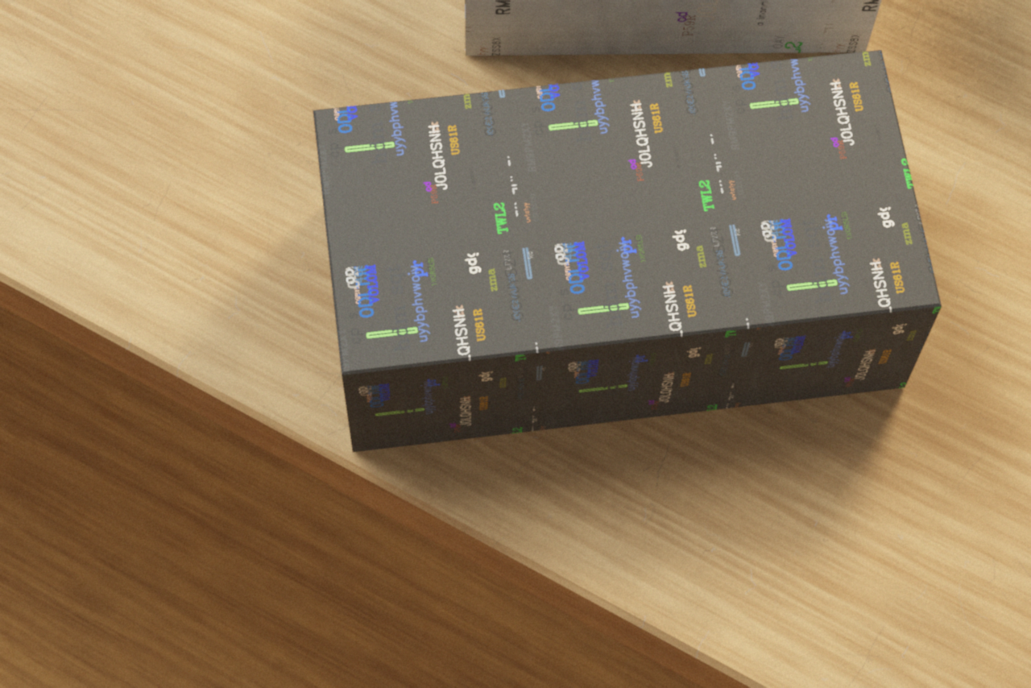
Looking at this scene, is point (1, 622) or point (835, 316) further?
point (1, 622)

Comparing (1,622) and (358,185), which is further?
(1,622)

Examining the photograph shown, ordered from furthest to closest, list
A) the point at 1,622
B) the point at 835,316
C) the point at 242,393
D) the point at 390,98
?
the point at 1,622 > the point at 390,98 > the point at 242,393 > the point at 835,316

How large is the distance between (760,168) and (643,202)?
39mm

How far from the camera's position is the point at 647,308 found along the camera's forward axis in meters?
0.660

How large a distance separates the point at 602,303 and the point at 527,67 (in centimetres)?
14.0

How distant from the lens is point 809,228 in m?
0.672

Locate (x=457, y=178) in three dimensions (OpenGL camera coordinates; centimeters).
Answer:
(-1.8, 5.1, -67.7)

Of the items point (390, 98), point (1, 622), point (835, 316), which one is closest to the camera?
point (835, 316)

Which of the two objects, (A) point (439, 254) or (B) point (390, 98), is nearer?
(A) point (439, 254)

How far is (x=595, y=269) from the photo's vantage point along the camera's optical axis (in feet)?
2.183

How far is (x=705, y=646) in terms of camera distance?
0.683 meters

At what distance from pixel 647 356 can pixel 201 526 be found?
75.5 centimetres

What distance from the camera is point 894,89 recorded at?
2.519ft

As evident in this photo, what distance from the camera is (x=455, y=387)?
67.0 cm

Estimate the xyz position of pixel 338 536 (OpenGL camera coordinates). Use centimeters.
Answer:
(-11.1, -12.1, -137.5)

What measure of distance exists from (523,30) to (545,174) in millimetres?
95

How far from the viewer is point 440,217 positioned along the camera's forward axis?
2.204 feet

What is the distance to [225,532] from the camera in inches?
54.11

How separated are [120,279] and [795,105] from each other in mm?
231

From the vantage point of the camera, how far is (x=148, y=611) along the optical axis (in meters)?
1.353

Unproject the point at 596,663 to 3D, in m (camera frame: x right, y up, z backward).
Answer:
(0.050, -0.196, -1.344)

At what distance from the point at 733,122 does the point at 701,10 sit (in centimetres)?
7.4
